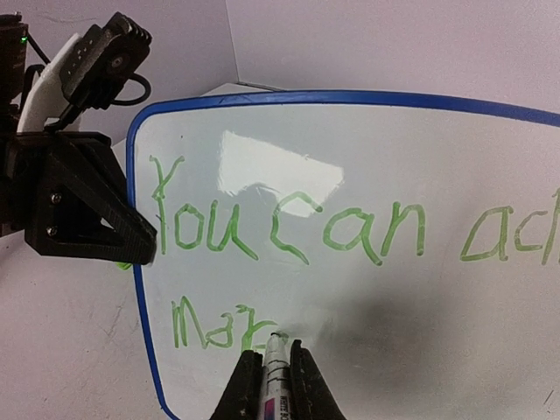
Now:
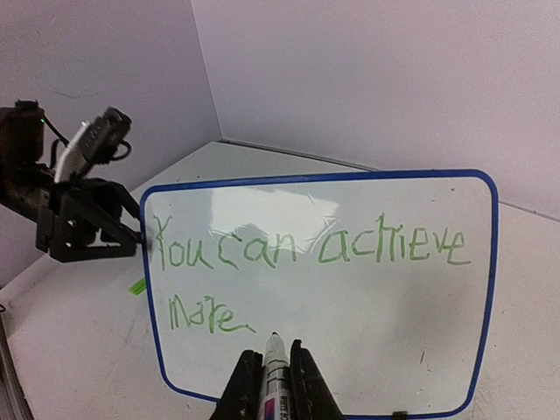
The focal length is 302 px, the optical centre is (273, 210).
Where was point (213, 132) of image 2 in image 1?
[229, 71]
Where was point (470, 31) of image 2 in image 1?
out of view
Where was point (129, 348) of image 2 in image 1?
[114, 347]
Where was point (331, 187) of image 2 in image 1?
[495, 127]
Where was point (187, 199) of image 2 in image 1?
[215, 125]
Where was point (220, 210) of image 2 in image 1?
[281, 147]
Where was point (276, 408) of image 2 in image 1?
on the gripper
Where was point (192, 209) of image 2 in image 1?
[224, 144]
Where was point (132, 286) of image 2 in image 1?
hidden
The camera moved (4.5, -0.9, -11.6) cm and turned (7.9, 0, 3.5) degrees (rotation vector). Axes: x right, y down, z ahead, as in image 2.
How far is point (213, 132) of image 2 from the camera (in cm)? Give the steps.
In image 1: (229, 71)
Lens distortion: too large to triangulate
Depth by eye ≈ 86.7 cm
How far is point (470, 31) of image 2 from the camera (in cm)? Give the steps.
In image 1: out of view, so can't triangulate
Depth by eye ≈ 35.5 cm
